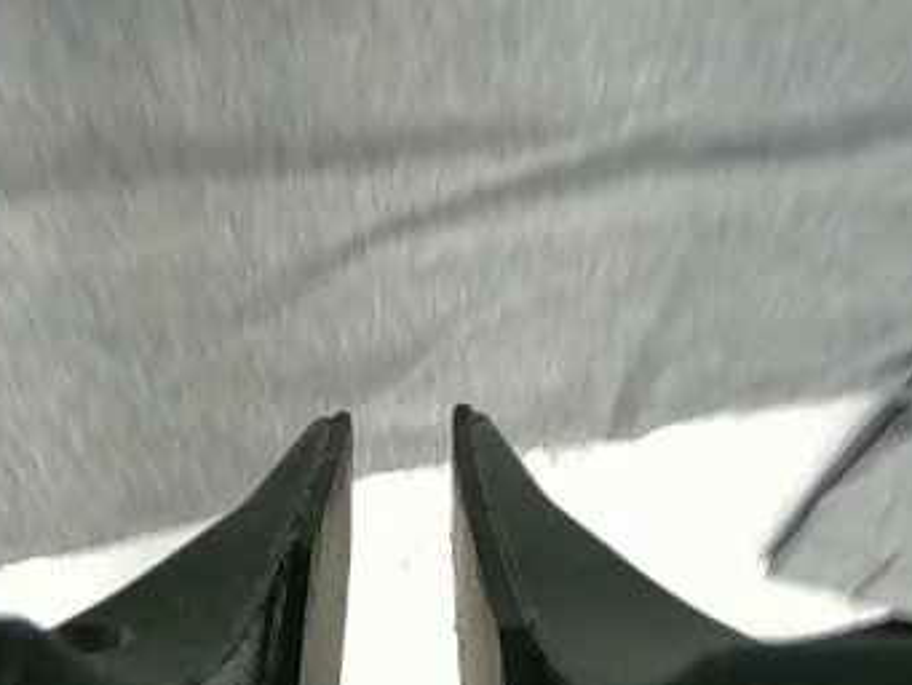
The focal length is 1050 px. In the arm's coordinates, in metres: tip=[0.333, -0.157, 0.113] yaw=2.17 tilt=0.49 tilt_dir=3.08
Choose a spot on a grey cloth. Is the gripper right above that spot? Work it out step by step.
Grey cloth: at (86, 70)
Where the gripper would land: (266, 188)
Error right in the picture ≈ -0.034 m
Error up in the picture ≈ 0.030 m
Picture right, in the arm's axes = (cos(yaw), sin(yaw)) = (cos(2.17), sin(2.17)) = (-0.564, 0.826)
Picture up, in the arm's axes = (-sin(yaw), cos(yaw)) = (-0.826, -0.564)
Move = error right * picture right + error up * picture up = -0.034 * (-0.564, 0.826) + 0.030 * (-0.826, -0.564) = (-0.006, -0.045) m
New position = tip + move = (0.333, -0.157) + (-0.006, -0.045) = (0.327, -0.202) m
Length of the move = sqrt((-0.006)^2 + (-0.045)^2) = 0.045 m
Lined up (within 0.02 m)? 0.045 >= 0.02, so no
